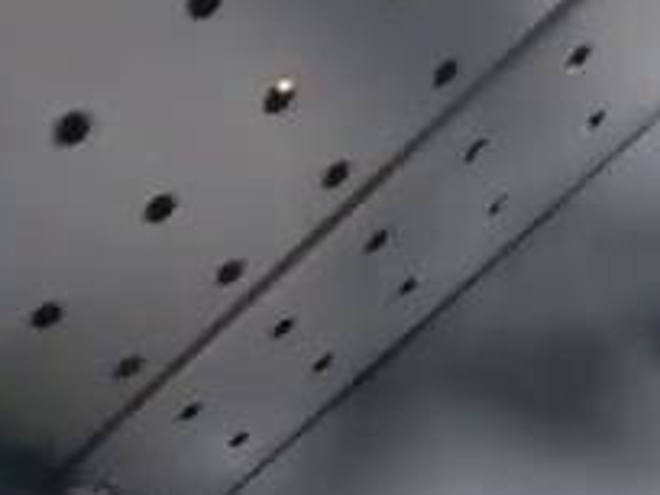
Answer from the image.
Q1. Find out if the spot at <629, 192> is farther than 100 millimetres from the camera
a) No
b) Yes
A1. b

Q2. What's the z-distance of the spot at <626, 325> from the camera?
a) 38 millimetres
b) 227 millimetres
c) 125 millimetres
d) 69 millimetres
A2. b

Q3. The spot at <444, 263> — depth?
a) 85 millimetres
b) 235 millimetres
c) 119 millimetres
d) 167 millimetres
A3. b

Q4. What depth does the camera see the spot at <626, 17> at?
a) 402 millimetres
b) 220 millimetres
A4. b

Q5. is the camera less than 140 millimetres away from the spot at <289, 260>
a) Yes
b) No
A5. b

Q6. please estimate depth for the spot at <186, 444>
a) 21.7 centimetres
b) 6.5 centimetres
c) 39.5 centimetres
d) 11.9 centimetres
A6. a

